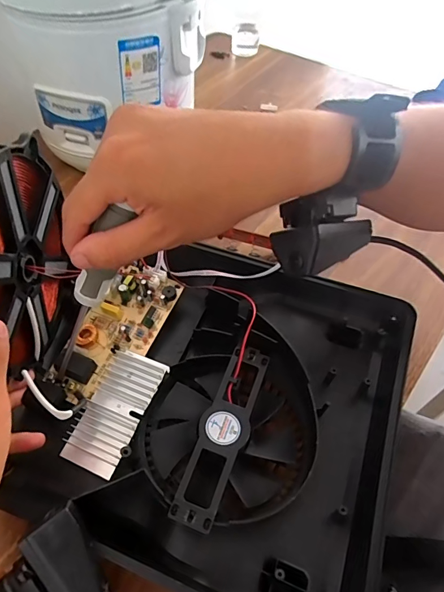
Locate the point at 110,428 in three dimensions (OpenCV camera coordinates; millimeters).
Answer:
(-87, 104, 295)

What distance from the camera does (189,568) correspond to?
241 mm

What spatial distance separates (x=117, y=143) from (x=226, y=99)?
0.58m

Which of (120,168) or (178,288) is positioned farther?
(178,288)

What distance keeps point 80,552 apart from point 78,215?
0.603ft

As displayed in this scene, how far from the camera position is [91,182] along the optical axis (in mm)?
199

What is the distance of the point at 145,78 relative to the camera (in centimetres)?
45.3

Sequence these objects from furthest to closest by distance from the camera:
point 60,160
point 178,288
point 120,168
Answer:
point 60,160 > point 178,288 > point 120,168

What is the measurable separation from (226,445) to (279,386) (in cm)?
7.8

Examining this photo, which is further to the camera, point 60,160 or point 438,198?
point 60,160

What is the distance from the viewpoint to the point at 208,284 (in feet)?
1.24

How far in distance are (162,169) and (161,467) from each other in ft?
0.69

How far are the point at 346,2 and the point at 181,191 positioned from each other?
0.63 metres

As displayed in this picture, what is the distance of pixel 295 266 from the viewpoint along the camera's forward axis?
249mm

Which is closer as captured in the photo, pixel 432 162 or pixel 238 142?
pixel 238 142

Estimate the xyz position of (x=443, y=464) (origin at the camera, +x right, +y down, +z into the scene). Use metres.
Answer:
(0.250, 0.194, 0.464)

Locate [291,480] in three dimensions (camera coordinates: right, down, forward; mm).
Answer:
(52, 140, 296)

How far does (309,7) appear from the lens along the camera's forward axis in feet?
2.35

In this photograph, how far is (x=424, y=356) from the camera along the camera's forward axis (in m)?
0.39

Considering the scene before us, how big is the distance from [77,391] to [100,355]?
0.04m

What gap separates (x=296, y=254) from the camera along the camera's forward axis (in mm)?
249

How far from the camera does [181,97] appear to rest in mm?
505

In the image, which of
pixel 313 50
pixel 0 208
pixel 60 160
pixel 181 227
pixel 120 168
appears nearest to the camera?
pixel 120 168
